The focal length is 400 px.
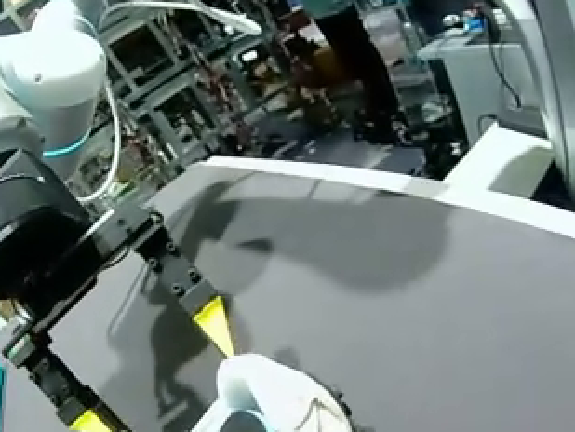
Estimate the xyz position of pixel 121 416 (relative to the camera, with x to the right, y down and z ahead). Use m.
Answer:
(-0.164, 0.199, 0.334)

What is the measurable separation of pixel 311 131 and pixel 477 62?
2.274m

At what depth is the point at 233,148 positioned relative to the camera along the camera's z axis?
2.838 metres

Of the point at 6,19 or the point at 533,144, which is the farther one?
the point at 6,19

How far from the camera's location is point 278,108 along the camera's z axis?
3.640m

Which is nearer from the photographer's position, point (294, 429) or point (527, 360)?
point (294, 429)

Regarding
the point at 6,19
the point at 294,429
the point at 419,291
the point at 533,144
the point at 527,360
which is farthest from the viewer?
the point at 6,19

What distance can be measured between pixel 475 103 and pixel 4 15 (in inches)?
89.27

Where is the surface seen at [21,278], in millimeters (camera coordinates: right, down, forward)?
(-139, 28, 172)

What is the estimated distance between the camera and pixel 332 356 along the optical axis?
0.977 ft

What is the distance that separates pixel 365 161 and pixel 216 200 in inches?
68.69

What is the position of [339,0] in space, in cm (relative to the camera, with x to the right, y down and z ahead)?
(36.2, -132.0, 214.3)

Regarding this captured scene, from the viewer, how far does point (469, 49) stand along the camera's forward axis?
94.4 cm

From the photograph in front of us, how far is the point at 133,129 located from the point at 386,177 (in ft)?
6.518

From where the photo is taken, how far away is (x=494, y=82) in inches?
37.43

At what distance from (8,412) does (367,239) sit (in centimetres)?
56.0

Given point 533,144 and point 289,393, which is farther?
point 533,144

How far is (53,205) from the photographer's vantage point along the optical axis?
0.546 ft

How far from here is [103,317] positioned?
0.530 metres

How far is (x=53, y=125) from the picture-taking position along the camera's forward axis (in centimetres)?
31.0

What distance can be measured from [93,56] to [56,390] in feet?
0.938

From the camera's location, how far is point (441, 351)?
258mm

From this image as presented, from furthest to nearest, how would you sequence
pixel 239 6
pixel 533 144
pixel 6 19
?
pixel 239 6 > pixel 6 19 > pixel 533 144
